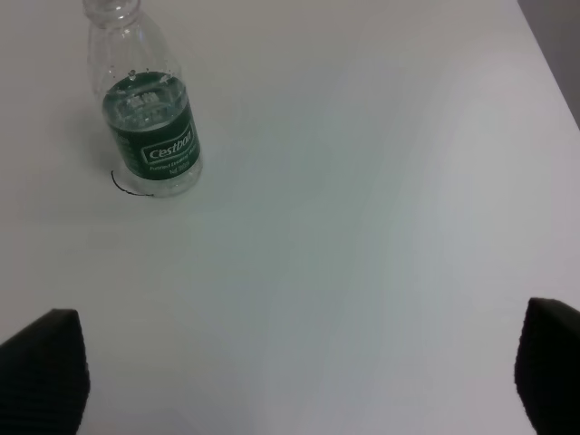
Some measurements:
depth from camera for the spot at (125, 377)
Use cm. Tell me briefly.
35.1 centimetres or so.

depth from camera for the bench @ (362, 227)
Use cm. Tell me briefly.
42.1 centimetres or so.

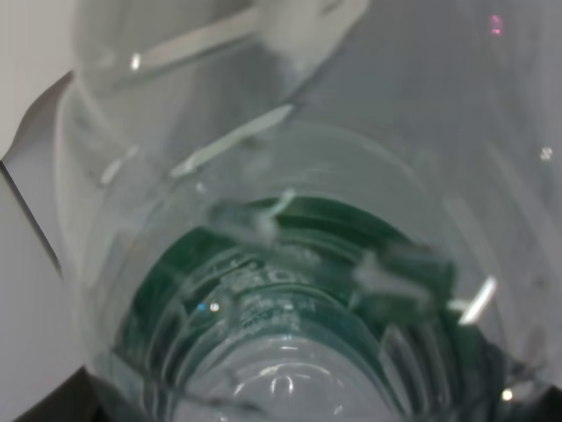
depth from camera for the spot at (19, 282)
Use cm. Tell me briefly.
33.9 centimetres or so.

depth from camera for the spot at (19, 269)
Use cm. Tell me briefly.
34.0 centimetres or so.

